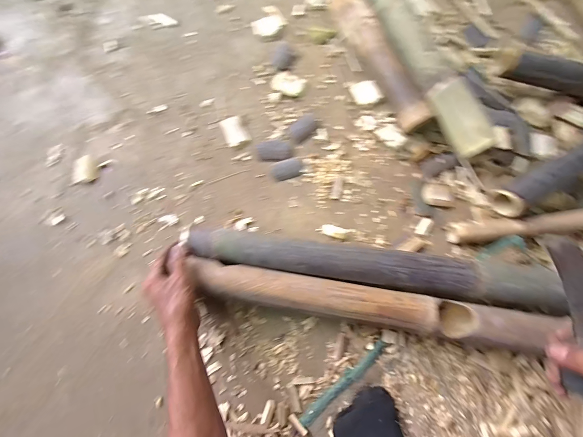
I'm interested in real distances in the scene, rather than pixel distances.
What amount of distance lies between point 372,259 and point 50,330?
600mm

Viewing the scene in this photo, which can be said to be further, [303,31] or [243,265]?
[303,31]

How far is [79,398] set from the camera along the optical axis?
0.469 meters

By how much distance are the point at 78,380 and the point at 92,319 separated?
102 mm

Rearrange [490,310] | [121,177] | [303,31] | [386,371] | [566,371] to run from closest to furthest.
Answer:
[566,371], [490,310], [386,371], [121,177], [303,31]

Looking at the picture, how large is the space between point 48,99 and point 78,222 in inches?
10.24

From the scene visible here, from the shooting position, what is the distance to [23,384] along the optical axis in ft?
1.539

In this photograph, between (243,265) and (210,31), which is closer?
(243,265)

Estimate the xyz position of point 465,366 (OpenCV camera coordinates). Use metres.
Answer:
(0.305, 0.260, 0.478)

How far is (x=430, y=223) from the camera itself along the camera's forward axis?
1.743ft

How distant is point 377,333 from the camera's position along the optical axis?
49.1 cm

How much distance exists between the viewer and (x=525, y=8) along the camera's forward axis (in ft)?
1.980

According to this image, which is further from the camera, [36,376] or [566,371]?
[36,376]

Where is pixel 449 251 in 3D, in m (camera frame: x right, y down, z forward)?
(0.304, 0.064, 0.523)

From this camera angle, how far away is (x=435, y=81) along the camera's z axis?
0.503 metres

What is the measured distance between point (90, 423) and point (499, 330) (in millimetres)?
684

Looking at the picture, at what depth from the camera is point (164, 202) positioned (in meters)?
0.547

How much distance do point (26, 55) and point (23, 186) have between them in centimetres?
30.1

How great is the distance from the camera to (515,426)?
45.7cm

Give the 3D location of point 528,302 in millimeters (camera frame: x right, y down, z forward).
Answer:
(378, 134, 435)

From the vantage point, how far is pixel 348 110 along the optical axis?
0.577 m

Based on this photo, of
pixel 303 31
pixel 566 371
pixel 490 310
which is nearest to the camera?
pixel 566 371

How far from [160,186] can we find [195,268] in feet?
0.669
